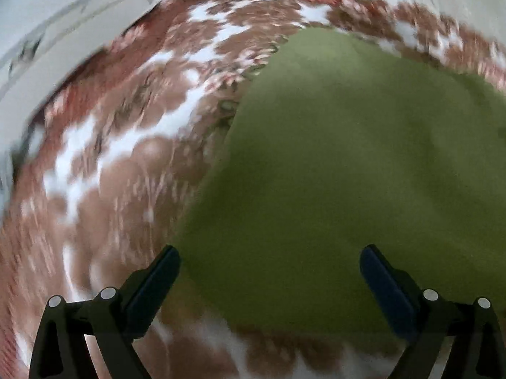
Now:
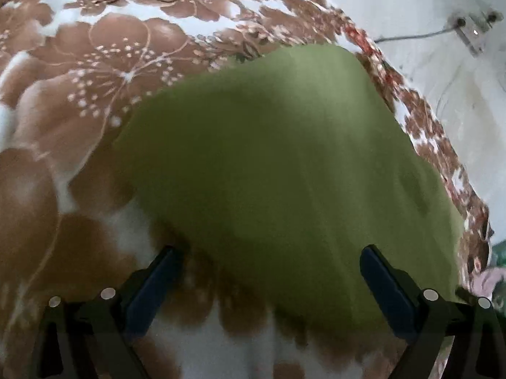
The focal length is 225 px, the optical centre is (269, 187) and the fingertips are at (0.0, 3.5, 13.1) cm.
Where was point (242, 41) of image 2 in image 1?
[217, 103]
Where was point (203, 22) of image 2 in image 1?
[176, 112]
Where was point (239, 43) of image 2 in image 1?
[215, 108]
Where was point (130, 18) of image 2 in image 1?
[119, 160]
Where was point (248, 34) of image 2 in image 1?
[219, 90]
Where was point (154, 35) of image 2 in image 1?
[146, 160]
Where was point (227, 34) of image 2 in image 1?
[203, 105]
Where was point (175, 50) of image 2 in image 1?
[169, 162]
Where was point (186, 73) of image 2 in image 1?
[190, 178]
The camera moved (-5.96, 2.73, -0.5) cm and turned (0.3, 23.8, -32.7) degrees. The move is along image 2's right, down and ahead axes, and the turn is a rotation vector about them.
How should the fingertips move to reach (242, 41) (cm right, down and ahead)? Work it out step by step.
In image 1: (217, 103)
Lens distortion: too large to triangulate
Estimated depth ≈ 22.8 cm
Right of the camera ≈ -3.3 cm
Down from the camera ≈ -17.6 cm
From the fingertips = (right, down, depth) − fingertips = (-3.3, -17.6, 22.8) − (0.0, 3.5, 13.1) = (-3.3, -21.1, 9.7) cm
Between the fingers? no
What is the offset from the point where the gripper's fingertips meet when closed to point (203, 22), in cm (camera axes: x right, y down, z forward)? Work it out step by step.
In image 1: (176, 112)
Lens distortion: too large to triangulate
Estimated depth ≈ 20.6 cm
Right of the camera ≈ -7.9 cm
Down from the camera ≈ -19.7 cm
From the fingertips = (right, down, depth) − fingertips = (-7.9, -19.7, 20.6) − (0.0, 3.5, 13.1) = (-7.9, -23.2, 7.5) cm
Between the fingers? no
